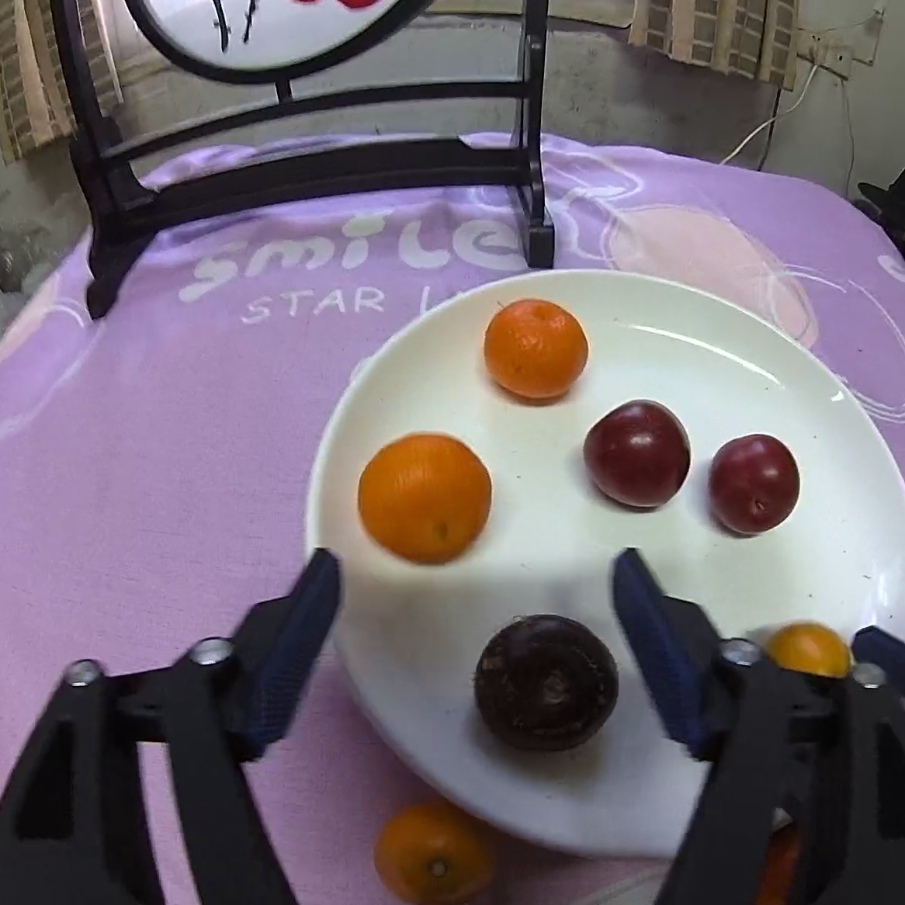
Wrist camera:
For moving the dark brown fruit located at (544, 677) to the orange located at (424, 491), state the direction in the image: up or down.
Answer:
Up
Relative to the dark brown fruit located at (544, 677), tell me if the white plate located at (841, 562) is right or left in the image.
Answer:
Right
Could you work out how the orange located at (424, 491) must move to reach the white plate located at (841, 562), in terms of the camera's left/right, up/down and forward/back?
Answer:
181 millimetres right; 38 millimetres down; 6 millimetres forward
